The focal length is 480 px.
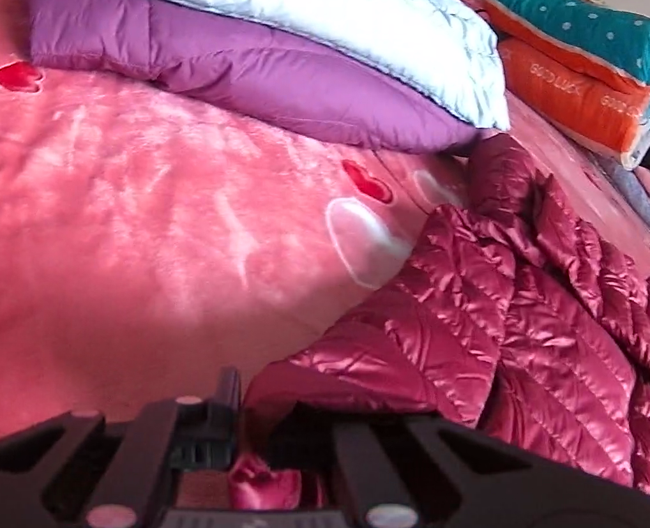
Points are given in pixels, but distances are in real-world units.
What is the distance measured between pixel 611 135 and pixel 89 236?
130.3cm

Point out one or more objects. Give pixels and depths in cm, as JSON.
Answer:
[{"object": "bed", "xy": [103, 216], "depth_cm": 21.5}]

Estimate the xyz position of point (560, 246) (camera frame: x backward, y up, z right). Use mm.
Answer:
(-370, 14, 200)

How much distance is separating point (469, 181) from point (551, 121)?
0.987 metres

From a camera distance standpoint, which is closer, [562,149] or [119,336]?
[119,336]

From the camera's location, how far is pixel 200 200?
25.9 cm

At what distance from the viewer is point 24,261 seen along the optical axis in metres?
0.177

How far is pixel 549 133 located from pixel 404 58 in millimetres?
929

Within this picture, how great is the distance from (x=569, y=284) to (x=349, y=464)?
0.368 metres

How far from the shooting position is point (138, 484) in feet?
0.213

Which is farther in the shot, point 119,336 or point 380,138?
point 380,138

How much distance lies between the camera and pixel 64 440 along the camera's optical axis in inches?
2.92

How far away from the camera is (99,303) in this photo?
18.2cm

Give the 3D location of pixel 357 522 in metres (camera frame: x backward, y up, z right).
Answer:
(-0.060, -0.036, 0.006)

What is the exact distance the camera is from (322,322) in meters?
0.243

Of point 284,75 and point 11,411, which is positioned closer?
point 11,411

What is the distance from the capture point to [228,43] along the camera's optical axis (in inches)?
11.86

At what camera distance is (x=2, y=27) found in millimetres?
290
